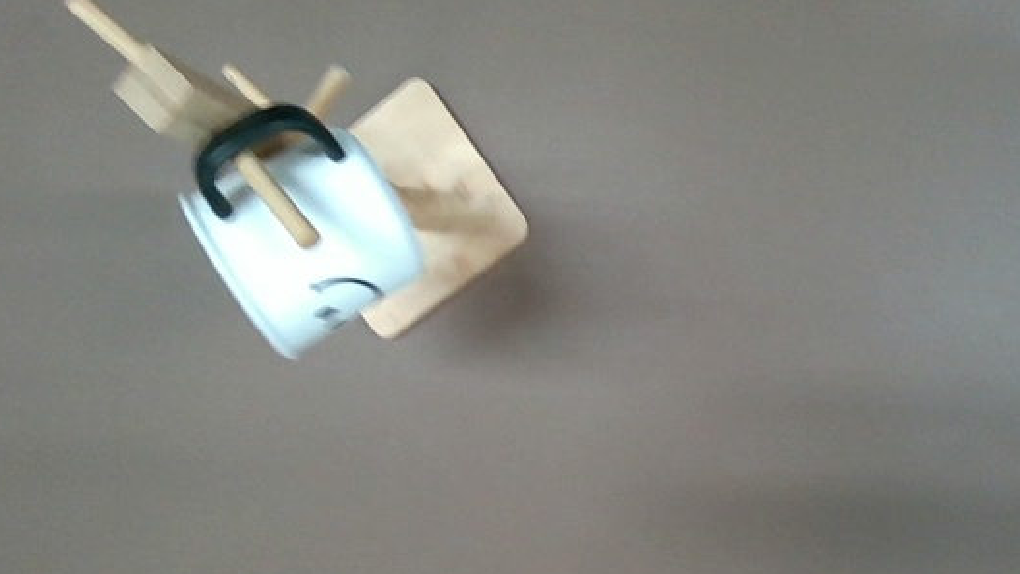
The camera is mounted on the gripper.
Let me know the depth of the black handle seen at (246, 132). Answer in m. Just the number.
0.319
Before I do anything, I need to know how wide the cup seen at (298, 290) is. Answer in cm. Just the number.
8.9
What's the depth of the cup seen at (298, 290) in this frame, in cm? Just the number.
35.4
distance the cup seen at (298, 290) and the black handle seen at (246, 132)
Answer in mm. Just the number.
73
